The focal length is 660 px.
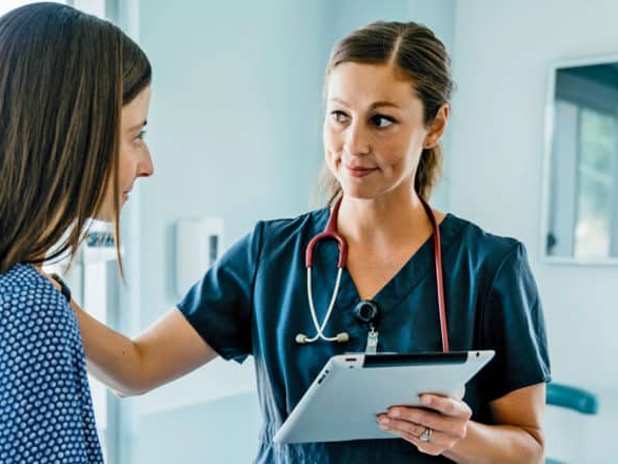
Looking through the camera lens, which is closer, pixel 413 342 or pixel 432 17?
pixel 413 342

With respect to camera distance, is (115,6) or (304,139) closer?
(115,6)

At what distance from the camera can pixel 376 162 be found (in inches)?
41.0

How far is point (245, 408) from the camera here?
2.01 m

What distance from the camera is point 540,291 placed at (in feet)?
7.10

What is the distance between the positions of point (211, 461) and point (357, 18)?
148cm

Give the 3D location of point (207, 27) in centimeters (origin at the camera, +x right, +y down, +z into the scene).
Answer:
(-28, -56, 180)

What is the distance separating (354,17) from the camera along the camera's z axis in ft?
7.32

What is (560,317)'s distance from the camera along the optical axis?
2130mm

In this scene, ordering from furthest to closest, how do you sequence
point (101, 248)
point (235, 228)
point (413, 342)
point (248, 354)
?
point (235, 228) → point (101, 248) → point (248, 354) → point (413, 342)

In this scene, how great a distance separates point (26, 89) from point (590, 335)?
1.88 m

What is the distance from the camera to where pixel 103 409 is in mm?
1661

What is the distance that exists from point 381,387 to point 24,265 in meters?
0.44

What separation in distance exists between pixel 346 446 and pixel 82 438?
499mm

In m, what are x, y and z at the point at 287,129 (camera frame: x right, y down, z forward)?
(-0.07, -0.33, 2.12)

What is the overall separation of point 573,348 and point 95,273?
1.47 m

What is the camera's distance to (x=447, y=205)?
2.36 meters

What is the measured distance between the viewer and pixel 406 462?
1006 mm

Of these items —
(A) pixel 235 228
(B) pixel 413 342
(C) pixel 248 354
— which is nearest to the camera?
(B) pixel 413 342

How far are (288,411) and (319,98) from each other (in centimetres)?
137

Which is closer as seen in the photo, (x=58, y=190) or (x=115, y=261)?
(x=58, y=190)

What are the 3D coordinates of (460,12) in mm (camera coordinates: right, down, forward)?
(523, -760, 2320)

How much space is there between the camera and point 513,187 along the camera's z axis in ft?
7.29
